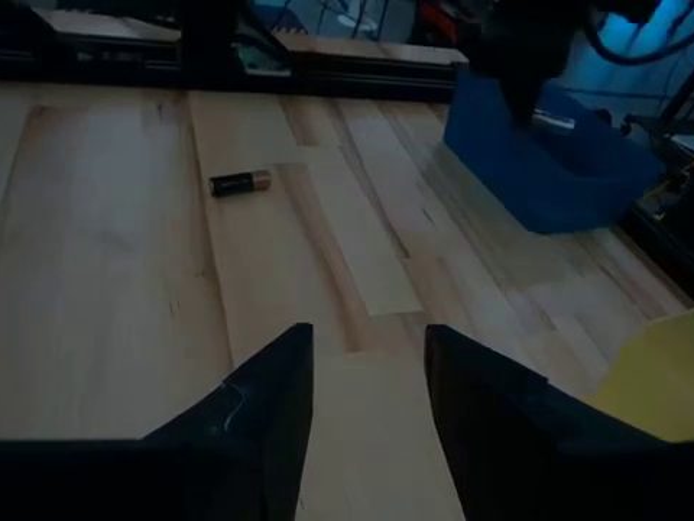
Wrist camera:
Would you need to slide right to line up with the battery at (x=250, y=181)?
no
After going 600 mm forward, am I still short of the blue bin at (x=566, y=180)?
no
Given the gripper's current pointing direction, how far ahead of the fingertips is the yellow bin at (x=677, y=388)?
Roughly 16.9 cm ahead of the tips.
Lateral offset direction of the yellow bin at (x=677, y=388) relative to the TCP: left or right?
It's right for the yellow bin at (x=677, y=388).
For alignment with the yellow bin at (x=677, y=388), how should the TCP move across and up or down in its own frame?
The gripper should go 22.8 cm right and 13.4 cm down.
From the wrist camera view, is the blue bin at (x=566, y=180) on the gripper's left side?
no
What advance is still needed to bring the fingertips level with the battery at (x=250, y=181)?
Approx. 27.3 cm.
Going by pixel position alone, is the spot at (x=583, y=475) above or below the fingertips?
The spot at (x=583, y=475) appears below the fingertips in the image.
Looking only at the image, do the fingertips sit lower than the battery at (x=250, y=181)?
Yes.
